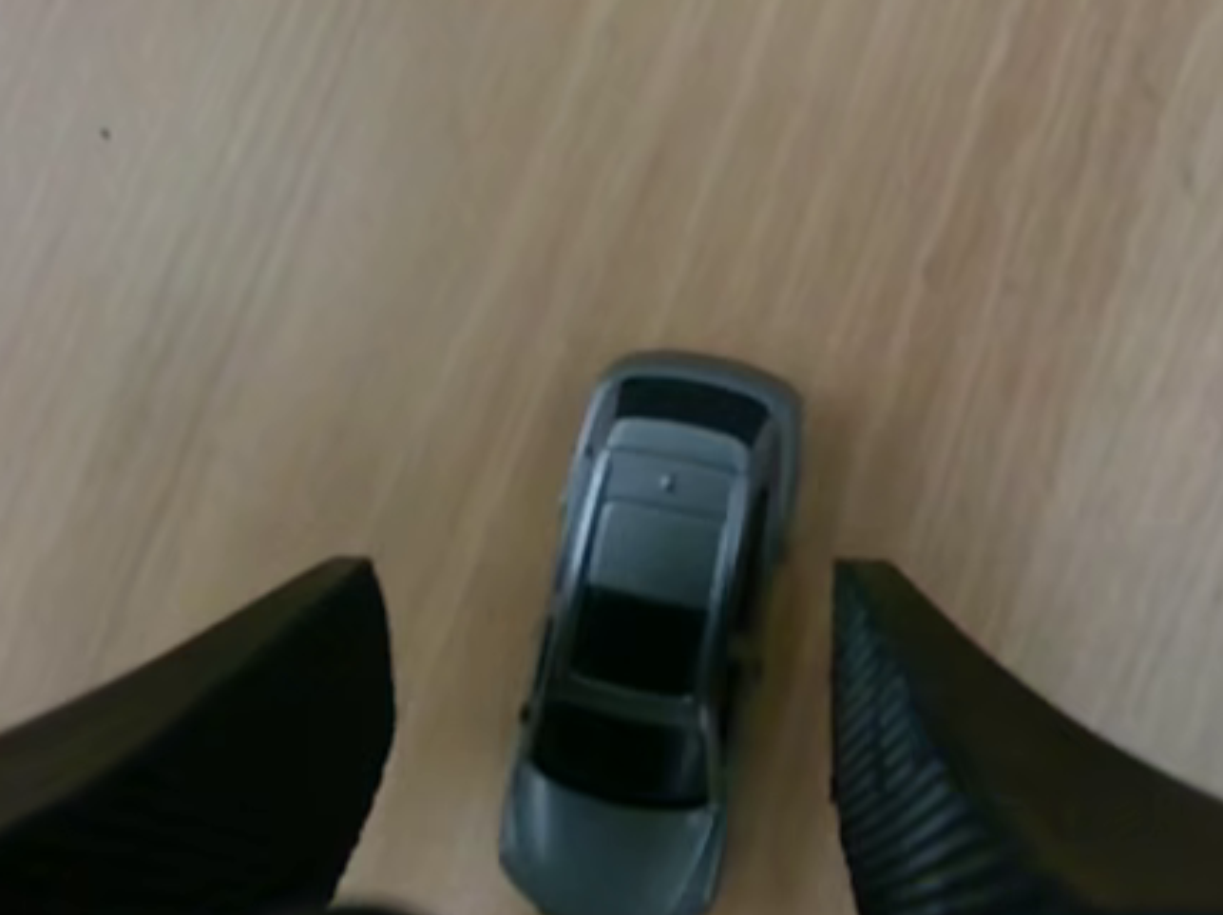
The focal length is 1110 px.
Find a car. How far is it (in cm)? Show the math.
Position in the image: (679, 503)
Edges: (546, 625), (753, 667)
Apparent span = sqrt((753 - 546)^2 + (667 - 625)^2) = 211 px
True span: about 2.4 cm
Depth = focal length * true span / apparent span = 1110 * 2.4 / 211 = 12.6 cm
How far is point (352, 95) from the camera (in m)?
0.150
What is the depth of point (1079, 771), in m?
0.077
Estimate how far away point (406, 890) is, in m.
0.140
